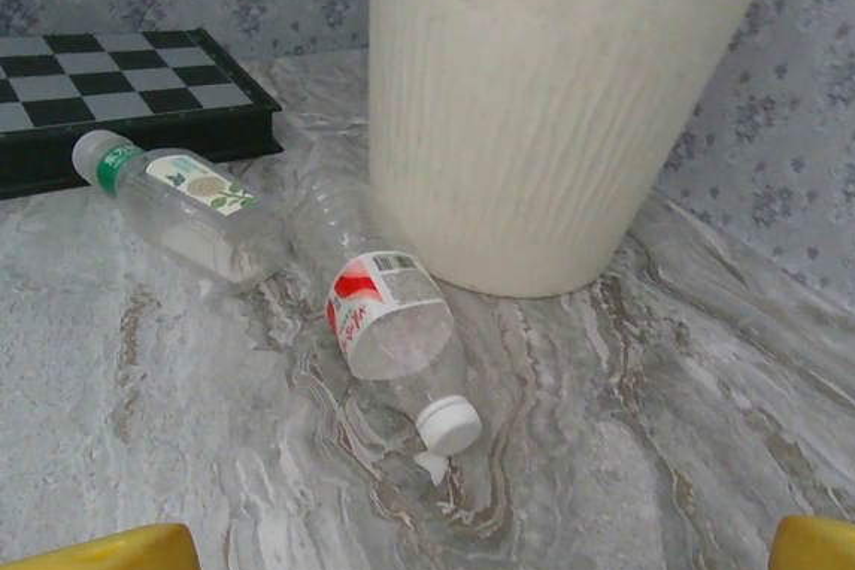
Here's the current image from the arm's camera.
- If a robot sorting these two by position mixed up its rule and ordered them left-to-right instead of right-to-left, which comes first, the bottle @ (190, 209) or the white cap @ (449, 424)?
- the bottle
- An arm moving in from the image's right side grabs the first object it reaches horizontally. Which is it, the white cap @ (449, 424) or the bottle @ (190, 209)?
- the white cap
